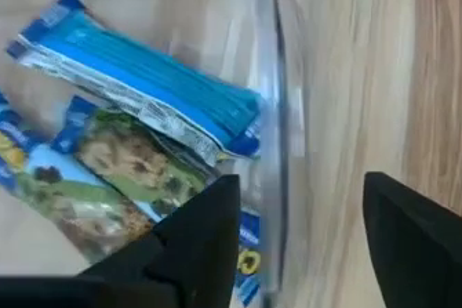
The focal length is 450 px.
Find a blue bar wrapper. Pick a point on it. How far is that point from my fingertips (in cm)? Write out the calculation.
Where the fingertips would meet: pixel (305, 196), depth ≈ 11.0 cm
Blue bar wrapper: pixel (200, 111), depth ≈ 18.6 cm
Ahead = object depth - fingertip depth = 18.6 - 11.0 = 7.6 cm
Right of the fingertips ≈ -3.6 cm
Down from the fingertips ≈ -2.2 cm
Straight-line distance = √(ahead² + right² + down²) = √(7.6² + (-3.6)² + (-2.2)²) = 8.7 cm
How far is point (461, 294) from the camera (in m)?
0.06
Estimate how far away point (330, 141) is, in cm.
19.5
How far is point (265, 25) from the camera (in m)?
0.20
